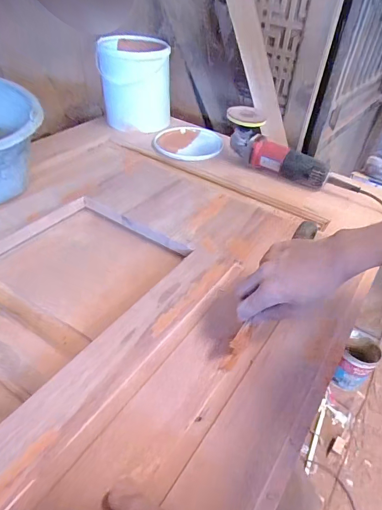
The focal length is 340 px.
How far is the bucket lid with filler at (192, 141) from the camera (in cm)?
88.2
